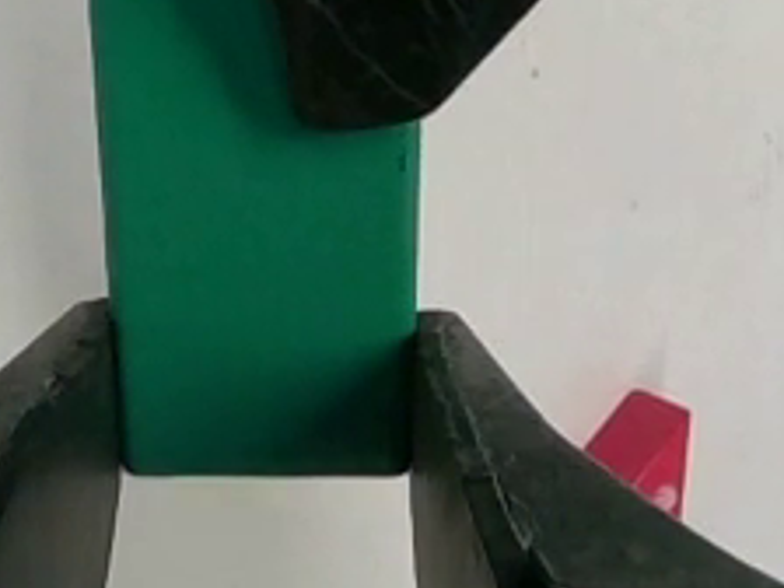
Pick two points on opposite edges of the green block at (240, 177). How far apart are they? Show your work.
Physical span ≈ 2.9 cm
Edges: (105, 186), (419, 166)
Span in pixels = √((419 − 105)² + (186 − 166)²) = 315 px
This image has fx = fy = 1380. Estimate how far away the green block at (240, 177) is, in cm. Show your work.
Depth = focal length × physical span ÷ span in pixels = 1380 × 2.9 ÷ 315 = 12.7 cm
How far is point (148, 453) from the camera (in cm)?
14.0
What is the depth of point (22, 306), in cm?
37.7
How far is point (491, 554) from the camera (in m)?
0.083
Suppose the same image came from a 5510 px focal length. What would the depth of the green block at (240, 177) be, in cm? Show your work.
Depth = focal length × physical span ÷ span in pixels = 5510 × 2.9 ÷ 315 = 50.7 cm
